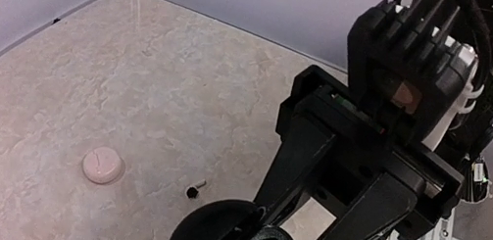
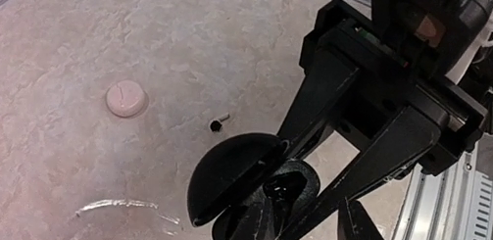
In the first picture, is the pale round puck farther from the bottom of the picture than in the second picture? No.
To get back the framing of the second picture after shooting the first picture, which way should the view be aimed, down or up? Down.
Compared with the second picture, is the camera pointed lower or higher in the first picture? Higher.
